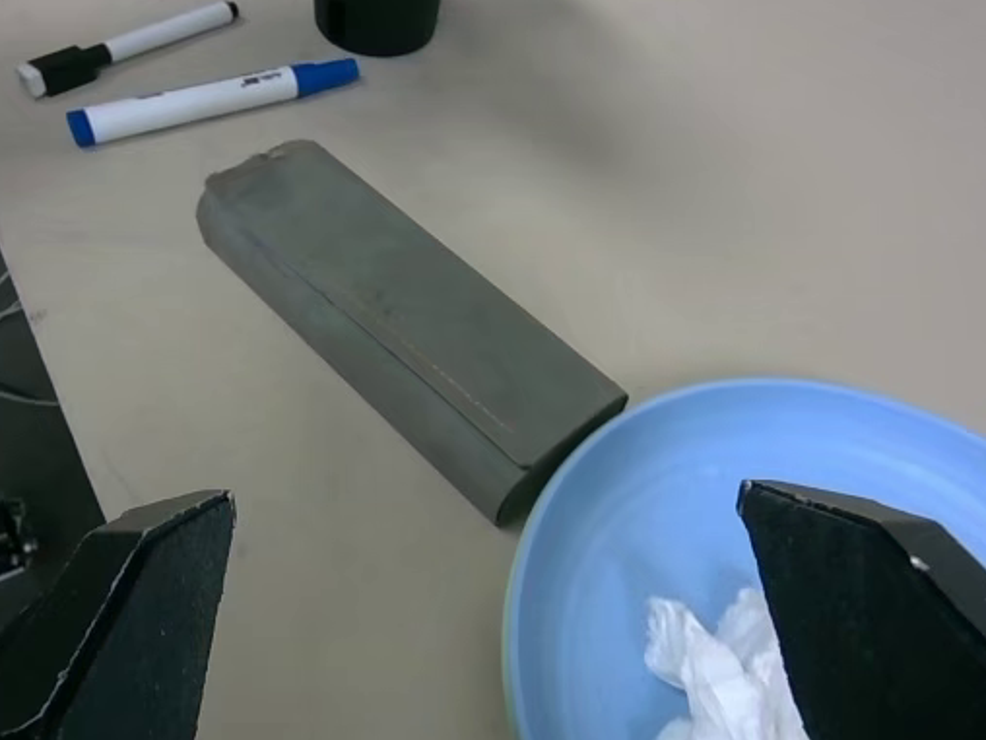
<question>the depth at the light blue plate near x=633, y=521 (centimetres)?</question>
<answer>Roughly 21.4 cm from the viewpoint.</answer>
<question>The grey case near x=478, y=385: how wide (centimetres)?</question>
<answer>About 5.3 cm.</answer>
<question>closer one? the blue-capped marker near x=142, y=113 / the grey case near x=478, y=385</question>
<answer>Should be the grey case.</answer>
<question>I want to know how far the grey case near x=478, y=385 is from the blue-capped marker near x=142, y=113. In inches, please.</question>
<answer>Estimated: 7.4 in.</answer>
